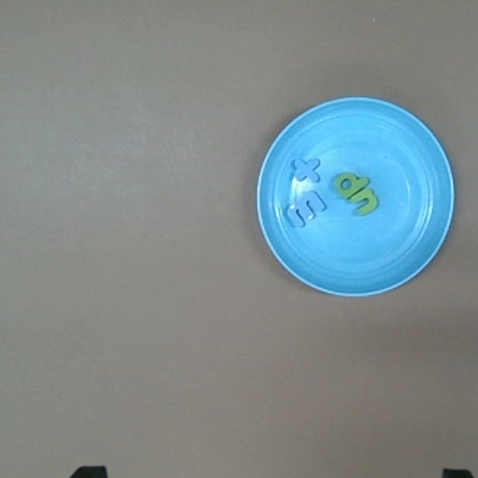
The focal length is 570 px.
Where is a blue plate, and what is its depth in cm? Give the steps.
Pixel: (355, 188)
Opposite edges: (257, 196), (454, 196)
Size in pixels = 454 - 257 = 197 px
Real size ≈ 20.0 cm
Distance = focal length · real size / size in pixels = 570 · 20.0 / 197 = 57.9 cm
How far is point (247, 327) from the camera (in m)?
0.62
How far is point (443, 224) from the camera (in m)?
0.58
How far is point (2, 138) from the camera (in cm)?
58.6
